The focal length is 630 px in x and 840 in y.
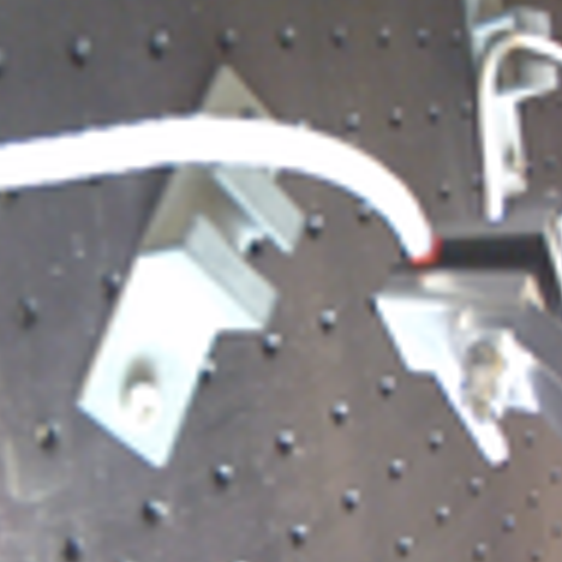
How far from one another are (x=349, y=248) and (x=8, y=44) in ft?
0.430

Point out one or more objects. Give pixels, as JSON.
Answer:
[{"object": "cable", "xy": [170, 158]}]

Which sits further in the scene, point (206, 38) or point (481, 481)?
point (481, 481)

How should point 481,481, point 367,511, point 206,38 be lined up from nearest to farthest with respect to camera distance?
1. point 206,38
2. point 367,511
3. point 481,481

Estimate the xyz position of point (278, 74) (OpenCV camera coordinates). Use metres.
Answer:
(-0.001, -0.054, 0.214)

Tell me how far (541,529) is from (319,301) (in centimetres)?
18.6

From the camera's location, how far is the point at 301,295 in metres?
0.217

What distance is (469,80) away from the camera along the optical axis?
284 millimetres

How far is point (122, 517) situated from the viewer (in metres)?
0.174

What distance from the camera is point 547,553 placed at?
32.0 centimetres

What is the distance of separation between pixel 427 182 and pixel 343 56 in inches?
2.26

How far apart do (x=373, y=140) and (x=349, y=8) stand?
0.133 feet

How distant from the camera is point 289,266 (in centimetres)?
21.5

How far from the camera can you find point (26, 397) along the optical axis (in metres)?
0.159

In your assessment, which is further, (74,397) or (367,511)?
(367,511)

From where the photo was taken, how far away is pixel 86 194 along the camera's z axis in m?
0.172

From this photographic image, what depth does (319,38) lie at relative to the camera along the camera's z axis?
0.227 metres

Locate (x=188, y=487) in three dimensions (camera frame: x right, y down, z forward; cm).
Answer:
(-2.9, 4.8, 18.8)
